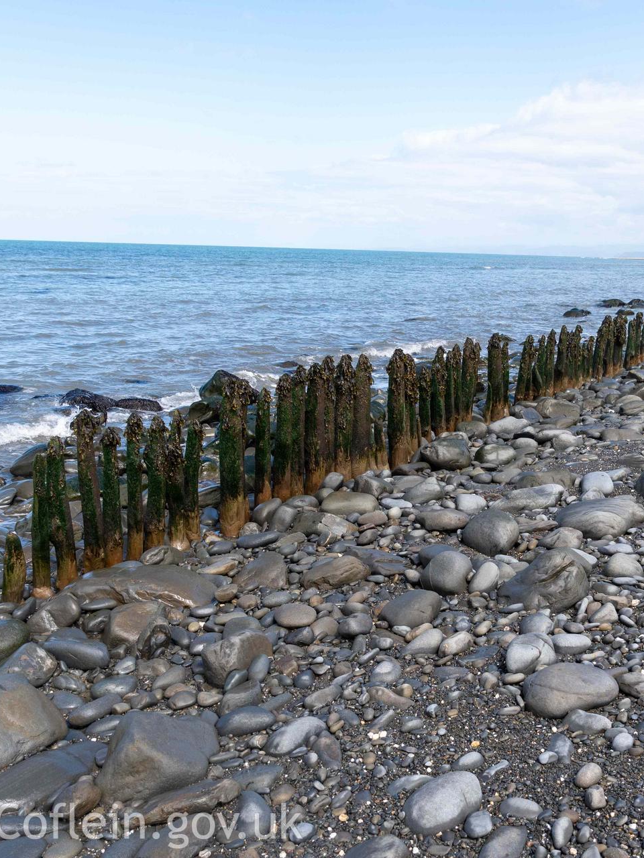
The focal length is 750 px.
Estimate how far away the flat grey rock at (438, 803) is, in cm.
346.7
